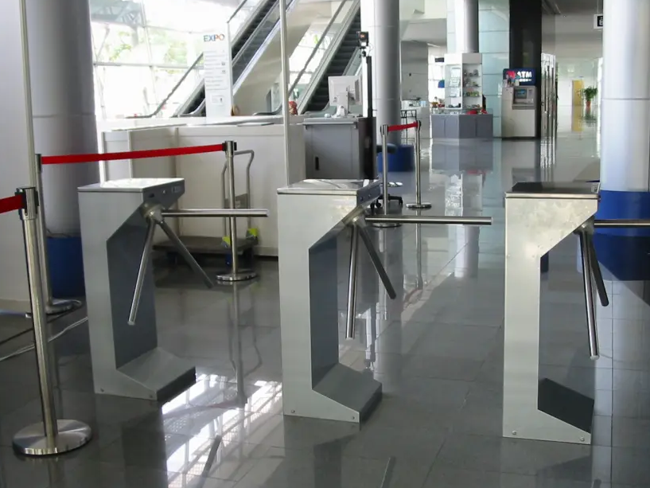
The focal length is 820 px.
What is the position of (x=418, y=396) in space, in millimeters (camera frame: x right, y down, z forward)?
(397, 646, 3465)

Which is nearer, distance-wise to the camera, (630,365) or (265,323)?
(630,365)

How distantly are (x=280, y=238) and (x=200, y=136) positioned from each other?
354 cm

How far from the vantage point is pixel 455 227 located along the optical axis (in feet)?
25.1

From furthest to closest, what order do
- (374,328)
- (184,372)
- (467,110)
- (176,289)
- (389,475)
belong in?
(467,110) → (176,289) → (374,328) → (184,372) → (389,475)

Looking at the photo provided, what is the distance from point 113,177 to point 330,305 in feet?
11.6

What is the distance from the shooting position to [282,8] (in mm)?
3908

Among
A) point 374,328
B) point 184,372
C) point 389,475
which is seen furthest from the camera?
point 374,328

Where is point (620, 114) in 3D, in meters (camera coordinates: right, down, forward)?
(2.53, -1.11, 7.06)

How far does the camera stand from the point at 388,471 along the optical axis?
9.15ft

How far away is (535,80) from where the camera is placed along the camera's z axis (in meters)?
21.1

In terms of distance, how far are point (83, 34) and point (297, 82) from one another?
10240 mm

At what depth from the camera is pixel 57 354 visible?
4243 mm

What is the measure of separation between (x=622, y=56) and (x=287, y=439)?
206 inches

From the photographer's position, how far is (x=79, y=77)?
545cm

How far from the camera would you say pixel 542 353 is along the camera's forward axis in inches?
155

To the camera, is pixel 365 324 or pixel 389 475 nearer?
pixel 389 475

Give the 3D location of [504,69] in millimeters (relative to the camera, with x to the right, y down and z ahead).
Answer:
(4670, -4544, 21463)

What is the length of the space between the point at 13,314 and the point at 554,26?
27.6m

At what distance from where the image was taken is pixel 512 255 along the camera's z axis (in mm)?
2912

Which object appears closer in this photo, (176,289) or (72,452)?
(72,452)

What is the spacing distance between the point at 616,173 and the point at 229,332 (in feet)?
13.8

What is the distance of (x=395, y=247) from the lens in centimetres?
673
